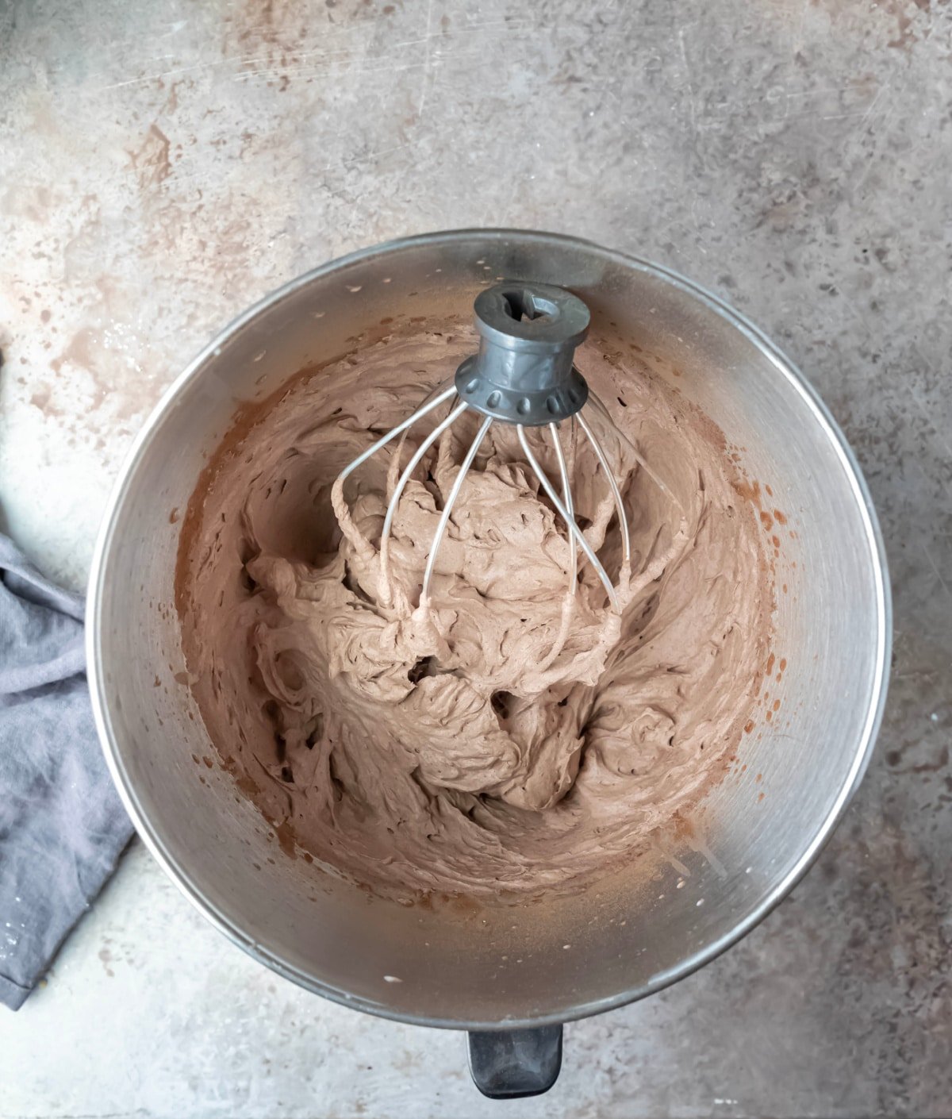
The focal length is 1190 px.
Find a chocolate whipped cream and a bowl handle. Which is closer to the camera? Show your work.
Chocolate whipped cream: pixel (494, 633), depth ~ 41.4 cm
Bowl handle: pixel (515, 1061), depth ~ 34.8 cm
Comparison: 34.8 < 41.4
Closer: bowl handle
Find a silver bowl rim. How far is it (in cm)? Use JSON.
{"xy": [696, 955], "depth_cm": 31.7}
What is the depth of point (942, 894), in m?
0.469
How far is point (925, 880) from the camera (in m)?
0.468
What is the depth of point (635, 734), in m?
0.414
